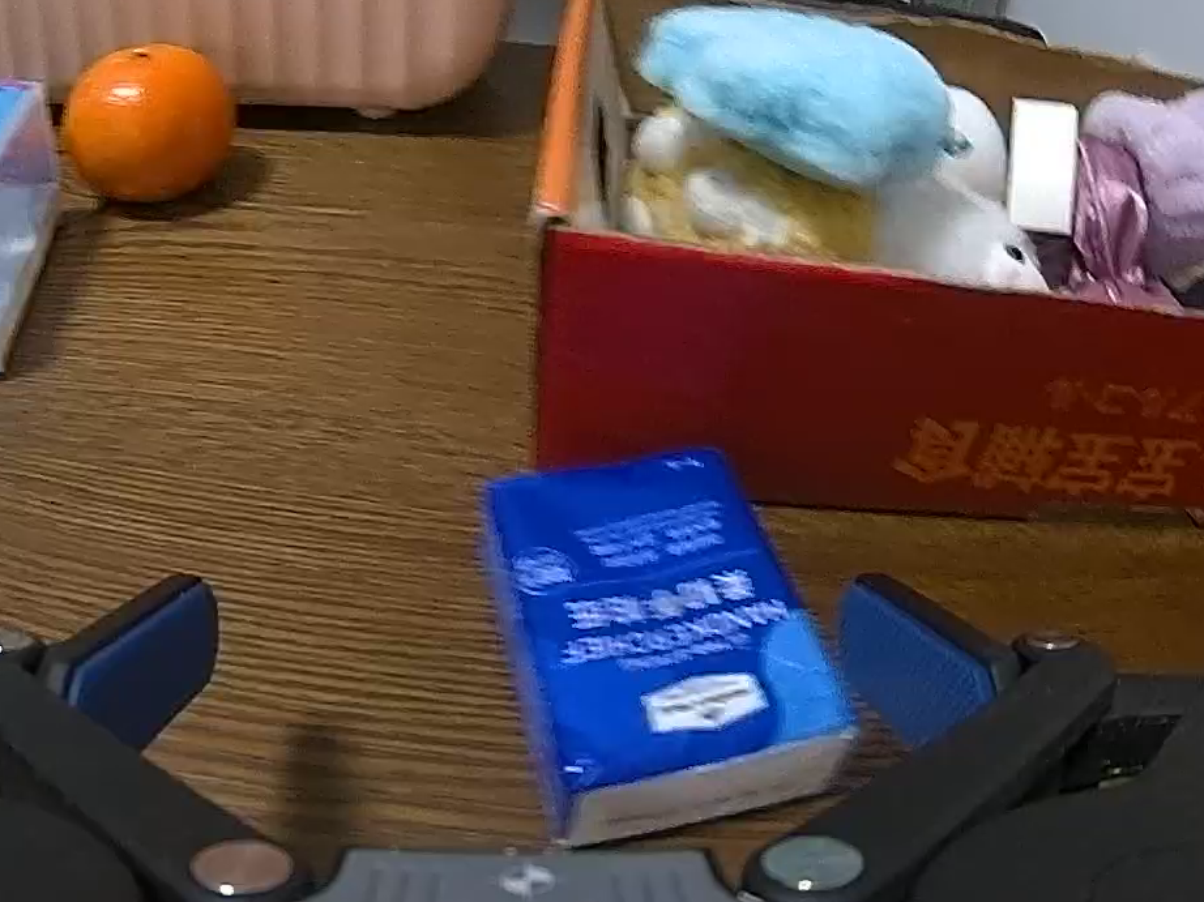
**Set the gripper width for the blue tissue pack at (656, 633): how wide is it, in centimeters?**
~5.4 cm

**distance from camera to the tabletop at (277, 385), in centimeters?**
~26.0 cm

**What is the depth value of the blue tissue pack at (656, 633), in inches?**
~6.6 in

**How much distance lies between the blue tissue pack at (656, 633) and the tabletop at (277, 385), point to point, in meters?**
~0.136 m

